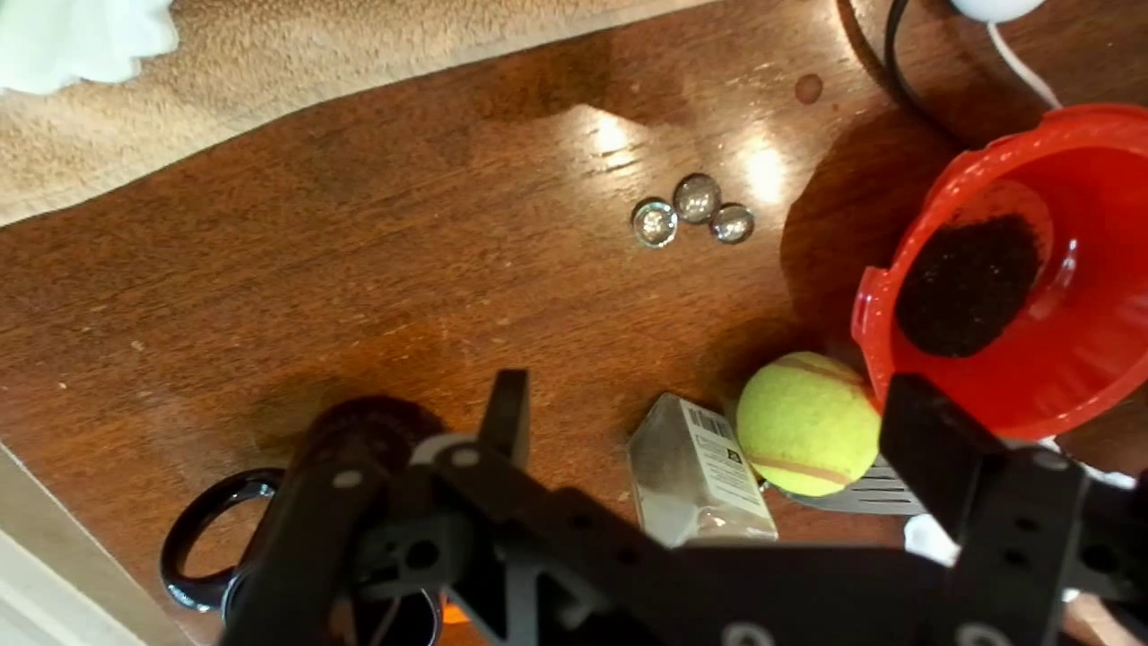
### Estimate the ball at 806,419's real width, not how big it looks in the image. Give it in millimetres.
Roughly 59 millimetres.

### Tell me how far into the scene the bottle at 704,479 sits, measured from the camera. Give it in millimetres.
Roughly 274 millimetres.

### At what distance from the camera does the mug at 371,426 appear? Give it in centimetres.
Looks like 29 centimetres.

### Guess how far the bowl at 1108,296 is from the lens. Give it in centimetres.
It's 29 centimetres away.

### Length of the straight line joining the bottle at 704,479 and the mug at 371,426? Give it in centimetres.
Around 15 centimetres, point to point.

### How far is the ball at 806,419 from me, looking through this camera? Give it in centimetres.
27 centimetres from the camera.

